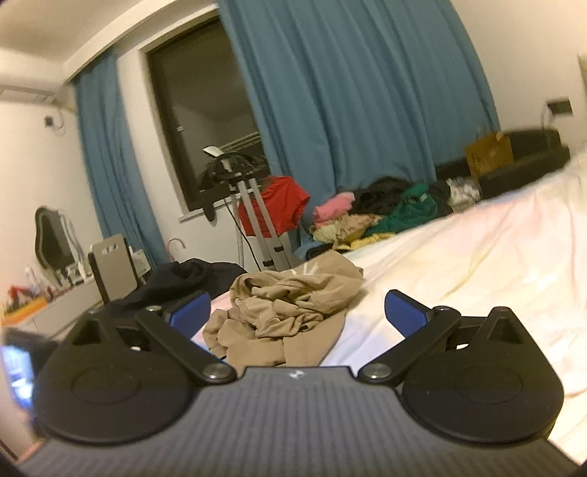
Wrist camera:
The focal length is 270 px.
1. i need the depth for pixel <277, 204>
Measured from the camera, pixel <277, 204> is 1.357 meters away.
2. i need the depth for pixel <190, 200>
Measured from the camera, pixel <190, 200> is 1.911 meters away.
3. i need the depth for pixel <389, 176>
Measured from the camera, pixel <389, 176> is 1.572 meters away.
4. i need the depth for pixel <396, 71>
Measured from the camera, pixel <396, 71> is 1.441 meters away.
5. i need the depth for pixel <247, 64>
Measured from the camera, pixel <247, 64> is 1.482 meters away.
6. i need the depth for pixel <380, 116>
Measured from the camera, pixel <380, 116> is 1.521 meters away.
